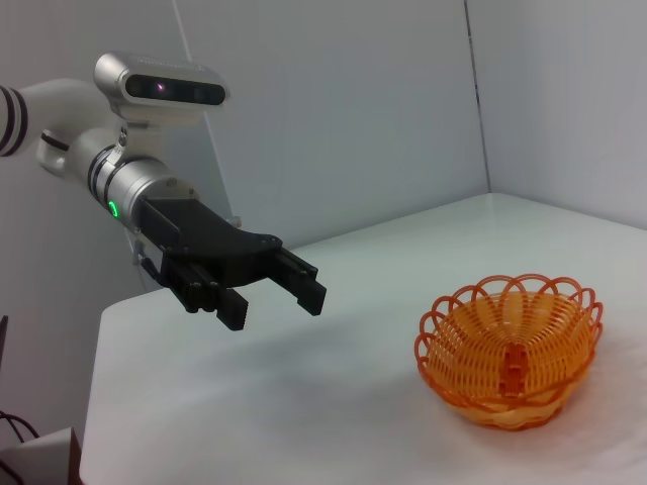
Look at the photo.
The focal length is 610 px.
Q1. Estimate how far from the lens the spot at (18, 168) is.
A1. Estimated at 105.6 centimetres.

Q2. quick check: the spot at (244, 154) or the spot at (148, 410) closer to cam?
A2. Looks like the spot at (148, 410).

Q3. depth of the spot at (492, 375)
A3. Its depth is about 43.3 centimetres.

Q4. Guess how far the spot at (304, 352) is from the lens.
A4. About 55.2 centimetres.

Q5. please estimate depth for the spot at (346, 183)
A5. About 88.8 centimetres.

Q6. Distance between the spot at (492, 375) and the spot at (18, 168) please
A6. About 92.4 centimetres, straight-line.

